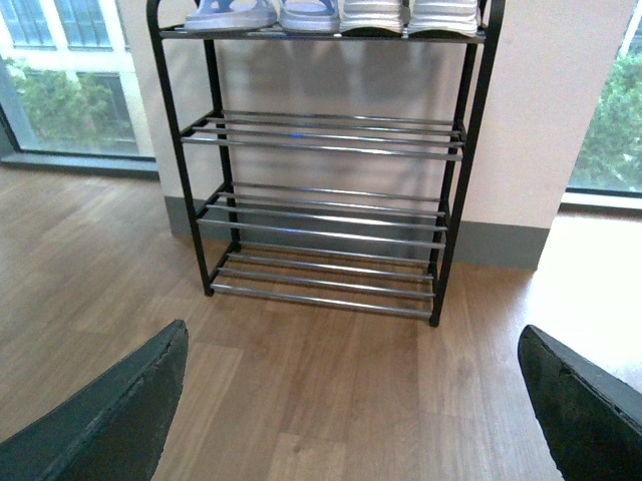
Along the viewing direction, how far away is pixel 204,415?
About 65 centimetres

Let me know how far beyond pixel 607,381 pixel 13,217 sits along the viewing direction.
About 111 centimetres

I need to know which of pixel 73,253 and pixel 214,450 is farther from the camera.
Pixel 73,253

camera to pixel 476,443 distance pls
About 60 centimetres

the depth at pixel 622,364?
About 72 centimetres

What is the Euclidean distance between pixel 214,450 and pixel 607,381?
About 64 centimetres

